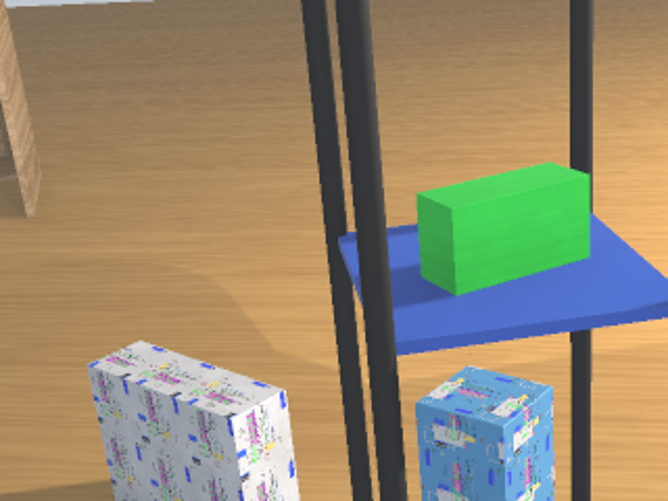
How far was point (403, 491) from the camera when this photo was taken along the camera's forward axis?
0.691 meters

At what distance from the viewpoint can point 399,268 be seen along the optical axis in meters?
0.785

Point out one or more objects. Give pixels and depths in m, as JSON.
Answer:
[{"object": "block", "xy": [504, 226], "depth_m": 0.727}]

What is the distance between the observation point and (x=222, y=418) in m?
0.943

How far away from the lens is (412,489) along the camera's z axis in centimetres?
108.6

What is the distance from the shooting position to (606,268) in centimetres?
74.8

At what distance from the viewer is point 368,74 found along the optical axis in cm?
59.9

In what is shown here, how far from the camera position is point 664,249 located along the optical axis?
166.4cm

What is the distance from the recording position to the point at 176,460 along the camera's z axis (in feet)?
3.338
